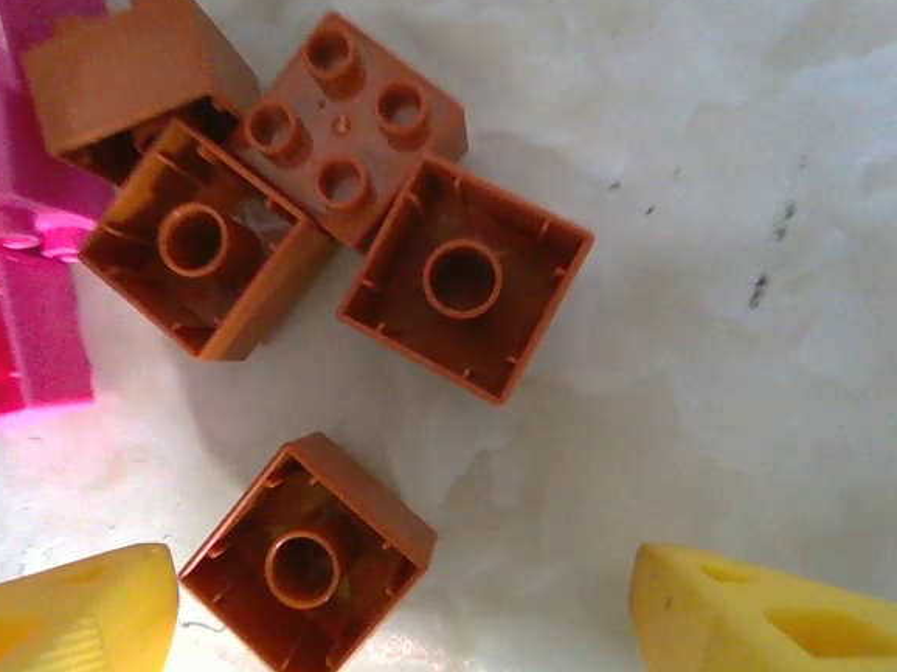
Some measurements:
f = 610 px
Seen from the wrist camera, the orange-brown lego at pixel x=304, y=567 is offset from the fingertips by 1.8 centimeters left.
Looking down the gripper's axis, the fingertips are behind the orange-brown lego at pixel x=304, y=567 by 1.4 centimeters.
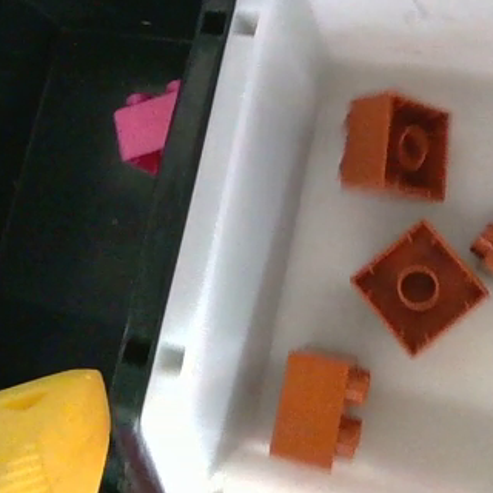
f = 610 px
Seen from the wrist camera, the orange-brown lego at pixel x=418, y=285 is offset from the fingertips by 3.8 centimeters right.
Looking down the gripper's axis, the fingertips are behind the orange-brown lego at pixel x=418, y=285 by 9.2 centimeters.
